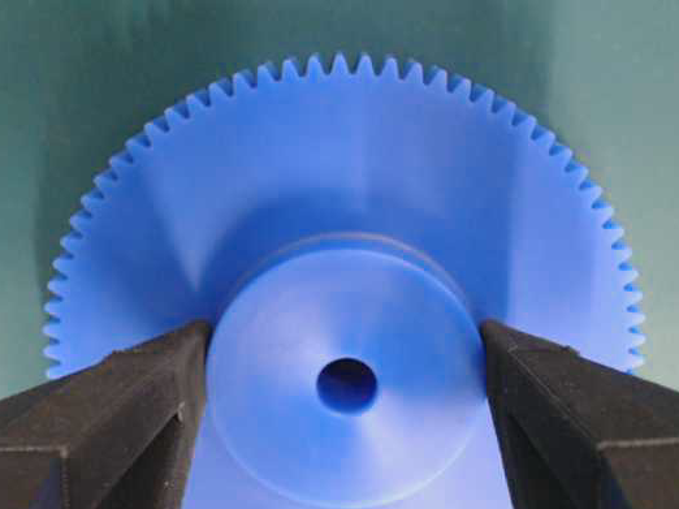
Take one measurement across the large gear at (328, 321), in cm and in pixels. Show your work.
Physical size ≈ 11.7 cm
Edges: (45, 327), (641, 316)
Size in the image = sqrt((641 - 45)^2 + (327 - 316)^2) = 596 px
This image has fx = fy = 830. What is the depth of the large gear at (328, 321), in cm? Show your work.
Distance = focal length * physical size / size in the image = 830 * 11.7 / 596 = 16.3 cm
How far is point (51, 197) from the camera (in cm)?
16.5
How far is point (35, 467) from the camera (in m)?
0.096
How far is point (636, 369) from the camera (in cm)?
18.4
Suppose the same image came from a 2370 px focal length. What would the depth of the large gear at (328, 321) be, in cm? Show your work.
Distance = focal length * physical size / size in the image = 2370 * 11.7 / 596 = 46.5 cm
